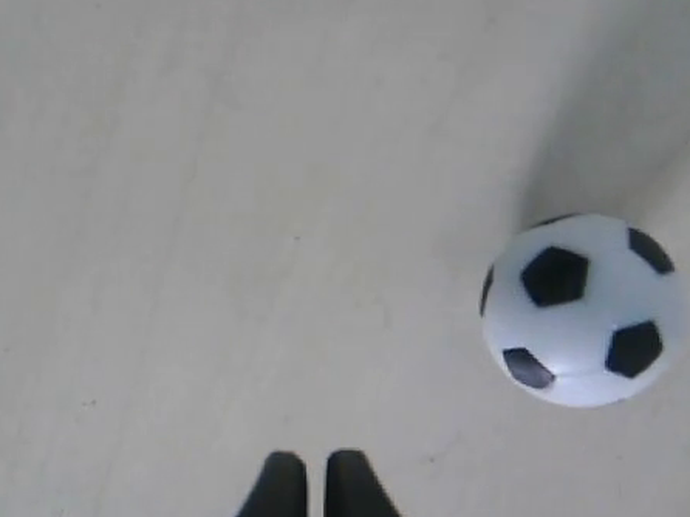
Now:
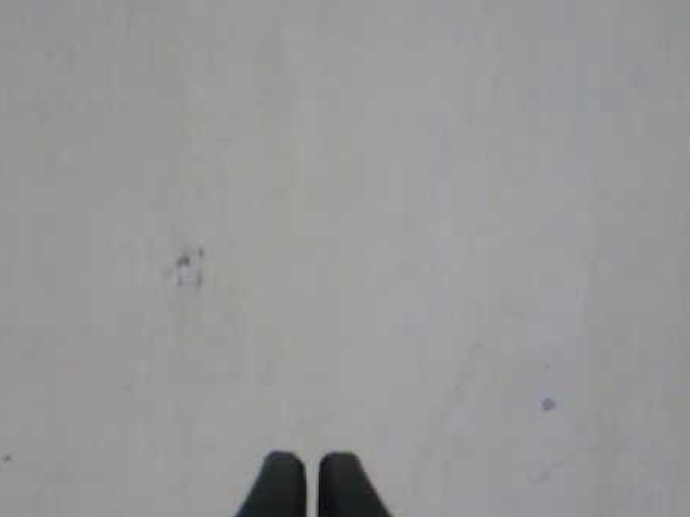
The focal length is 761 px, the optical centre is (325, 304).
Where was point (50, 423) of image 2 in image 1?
out of view
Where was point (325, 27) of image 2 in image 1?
out of view
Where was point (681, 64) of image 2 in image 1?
out of view
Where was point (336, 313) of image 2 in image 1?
out of view
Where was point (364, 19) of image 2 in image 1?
out of view
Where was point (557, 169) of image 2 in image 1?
out of view
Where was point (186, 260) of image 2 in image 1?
out of view
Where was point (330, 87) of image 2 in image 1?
out of view
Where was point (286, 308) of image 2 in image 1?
out of view
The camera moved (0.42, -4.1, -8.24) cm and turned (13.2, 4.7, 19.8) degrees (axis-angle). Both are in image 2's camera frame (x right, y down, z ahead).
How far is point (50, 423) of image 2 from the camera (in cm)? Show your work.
Match in image 1: out of view, so can't triangulate
Estimated depth ≈ 21.0 cm
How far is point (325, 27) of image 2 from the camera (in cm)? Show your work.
Match in image 1: out of view, so can't triangulate
Estimated depth ≈ 22.4 cm
